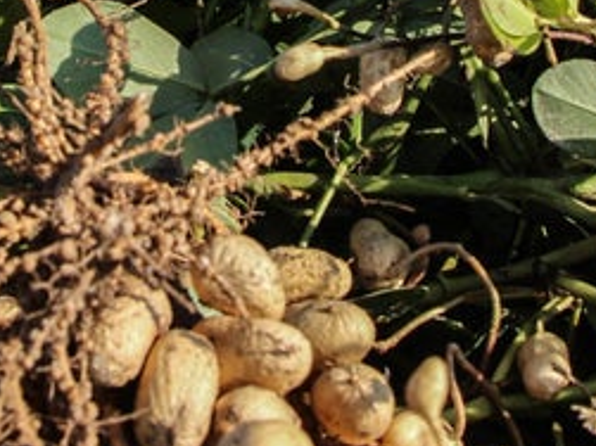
Which is the far one, the green leaf at x=141, y=69 or the tan peanut shell at x=176, y=397? Answer in a sentence.
Between the tan peanut shell at x=176, y=397 and the green leaf at x=141, y=69, the one that lies farther from the camera is the green leaf.
Guess how far pixel x=100, y=326 is from the lens. Answer in a sentence.
The estimated depth of pixel x=100, y=326 from the camera is 469 mm.
From this vantage point, how far off is pixel x=421, y=333? Tell me briefly.
Pixel x=421, y=333 is at a depth of 549 mm.
What distance is pixel x=433, y=13 from the camera at? Tell me briefly.
The range from the camera to pixel x=433, y=13 is 557 mm.
